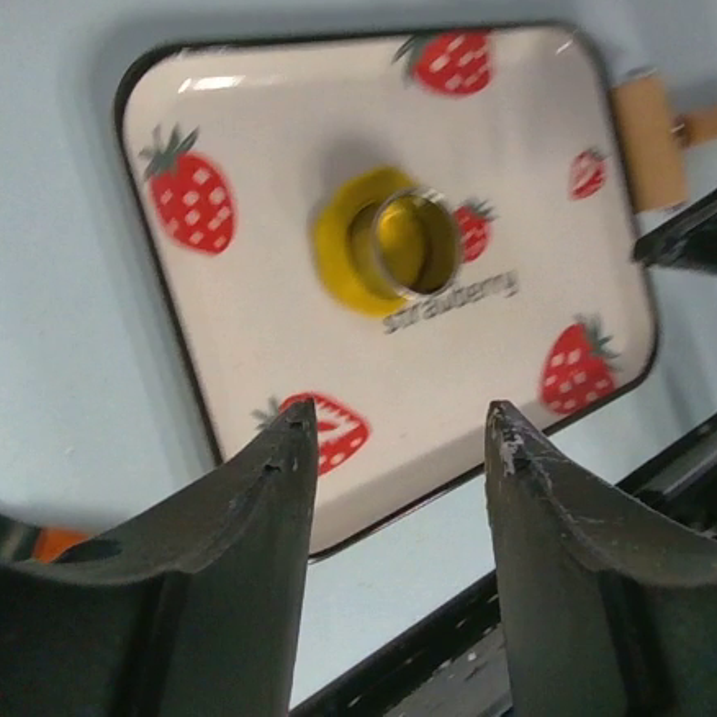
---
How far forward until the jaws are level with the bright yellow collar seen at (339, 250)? 19.9 cm.
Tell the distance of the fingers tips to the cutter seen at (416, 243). 27.7 cm.
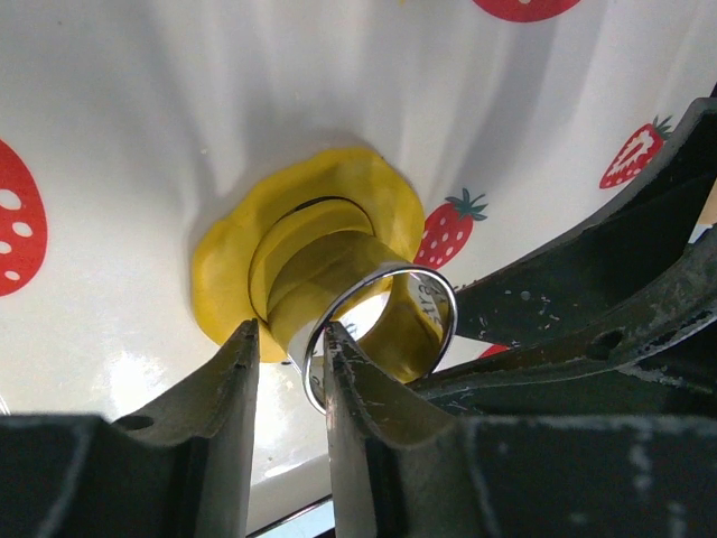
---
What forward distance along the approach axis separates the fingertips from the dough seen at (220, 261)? 2.3 cm.
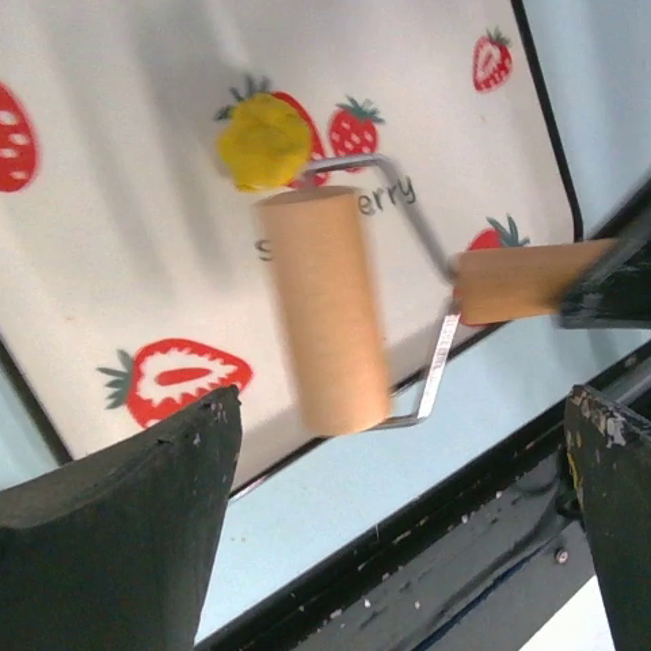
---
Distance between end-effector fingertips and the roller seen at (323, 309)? 7.7 cm.
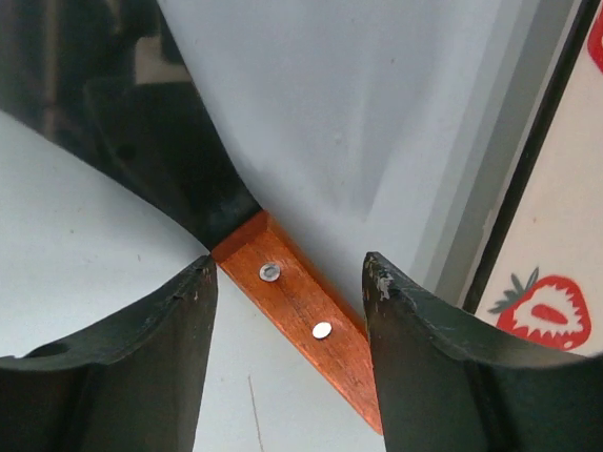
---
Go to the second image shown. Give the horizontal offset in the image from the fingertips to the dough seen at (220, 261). Left: 2.4 cm.
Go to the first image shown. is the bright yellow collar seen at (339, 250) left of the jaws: Yes.
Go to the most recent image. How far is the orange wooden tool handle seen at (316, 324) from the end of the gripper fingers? 2.3 cm.
